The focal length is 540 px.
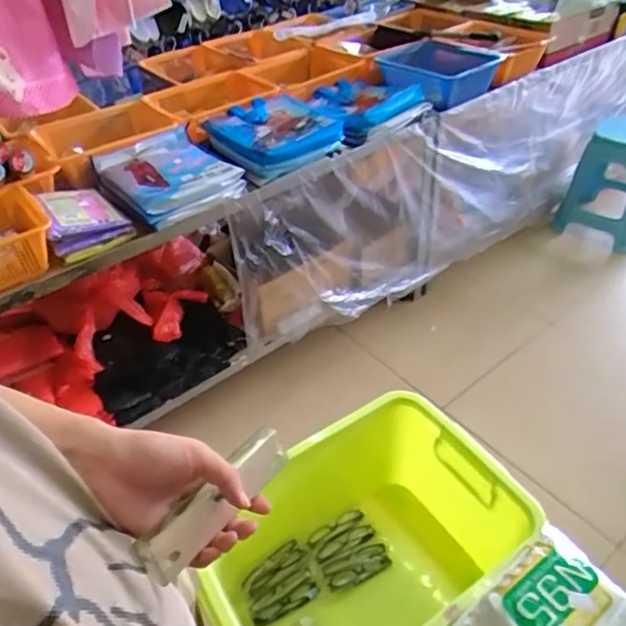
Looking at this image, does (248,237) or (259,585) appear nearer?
(259,585)

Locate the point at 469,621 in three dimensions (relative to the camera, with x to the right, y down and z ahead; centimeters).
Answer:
(17.4, 34.4, 60.0)

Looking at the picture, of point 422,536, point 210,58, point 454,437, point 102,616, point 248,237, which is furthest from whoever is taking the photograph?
point 210,58

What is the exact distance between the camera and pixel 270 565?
1.07 m

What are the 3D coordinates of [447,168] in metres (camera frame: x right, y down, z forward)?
(0.515, -0.554, 2.062)

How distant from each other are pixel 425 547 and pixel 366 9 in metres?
2.40

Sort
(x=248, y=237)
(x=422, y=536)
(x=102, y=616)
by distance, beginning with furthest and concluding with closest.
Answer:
(x=248, y=237) > (x=422, y=536) > (x=102, y=616)

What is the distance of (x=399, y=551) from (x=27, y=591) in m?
1.01

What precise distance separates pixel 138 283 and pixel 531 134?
1.96m

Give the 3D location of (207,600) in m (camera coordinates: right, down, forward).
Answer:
(-0.153, 0.418, 0.782)

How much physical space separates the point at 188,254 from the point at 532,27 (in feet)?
5.82

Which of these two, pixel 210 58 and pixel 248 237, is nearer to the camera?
pixel 248 237

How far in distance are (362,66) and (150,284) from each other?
3.818 feet

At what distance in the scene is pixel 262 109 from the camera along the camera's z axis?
5.424 ft

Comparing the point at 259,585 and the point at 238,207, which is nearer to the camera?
the point at 259,585

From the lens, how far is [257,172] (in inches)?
59.35

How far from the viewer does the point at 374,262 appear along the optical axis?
197.9 cm

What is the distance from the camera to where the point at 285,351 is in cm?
222.8

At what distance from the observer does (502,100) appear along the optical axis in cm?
235.5

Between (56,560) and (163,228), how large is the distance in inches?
43.19

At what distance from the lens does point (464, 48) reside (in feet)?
6.52

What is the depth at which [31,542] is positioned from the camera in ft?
1.08

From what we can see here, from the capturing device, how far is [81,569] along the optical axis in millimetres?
352
